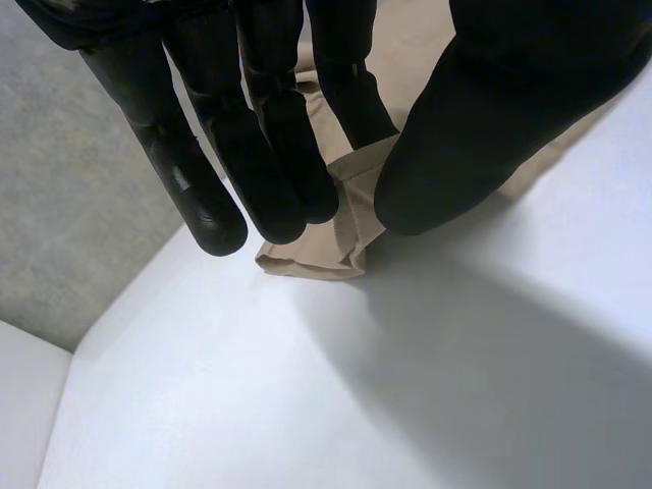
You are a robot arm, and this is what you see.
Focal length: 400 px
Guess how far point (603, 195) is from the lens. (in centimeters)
Point (603, 195) sits about 18.2 cm away.

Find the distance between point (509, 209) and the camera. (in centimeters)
It's roughly 21.3 cm from the lens.

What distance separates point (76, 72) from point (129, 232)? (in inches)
9.5 in

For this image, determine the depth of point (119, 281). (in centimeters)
Approximately 66.6 cm.

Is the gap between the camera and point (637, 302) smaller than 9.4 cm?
Nope.

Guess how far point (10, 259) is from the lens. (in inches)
The camera is 23.4 in from point (10, 259).

